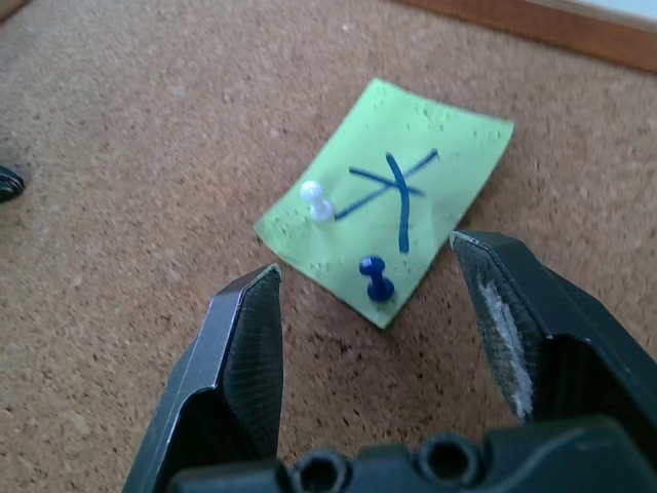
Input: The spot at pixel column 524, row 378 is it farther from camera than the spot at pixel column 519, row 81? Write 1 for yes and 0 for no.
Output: 0
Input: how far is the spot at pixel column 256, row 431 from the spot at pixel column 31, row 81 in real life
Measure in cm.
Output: 22.0
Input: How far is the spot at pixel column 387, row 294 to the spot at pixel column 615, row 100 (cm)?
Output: 11.6
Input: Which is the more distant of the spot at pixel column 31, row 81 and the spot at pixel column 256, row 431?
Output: spot at pixel column 31, row 81
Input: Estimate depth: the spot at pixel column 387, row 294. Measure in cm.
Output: 12.8
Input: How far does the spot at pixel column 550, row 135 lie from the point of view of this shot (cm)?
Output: 14.9
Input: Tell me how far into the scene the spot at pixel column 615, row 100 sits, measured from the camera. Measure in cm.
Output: 15.1
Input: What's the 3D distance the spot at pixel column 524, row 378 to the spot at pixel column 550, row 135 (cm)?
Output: 11.4
